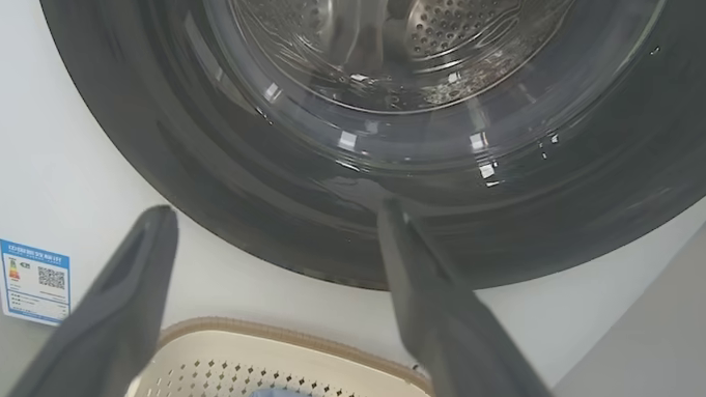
Please tell me the depth of the spot at 595,60 as seen from the camera.
[a] 13.7 in
[b] 63.7 in
[c] 29.5 in

a

what is distance of the spot at 697,261 to the camera
[a] 21.1 in
[b] 41.1 in

b

Estimate how far from the lens the spot at 658,26 is.
[a] 12.4 in
[b] 2.7 in
[c] 5.8 in
[d] 1.3 in

a

For my depth test, please say which of the spot at 194,203 and the spot at 121,27 is the farther object.
[a] the spot at 194,203
[b] the spot at 121,27

a

Give me the range from the camera to the spot at 353,283.
[a] 31.7 in
[b] 16.3 in

b

Depth estimate for the spot at 235,217, please.
[a] 44.6 in
[b] 15.0 in
[c] 25.9 in

b

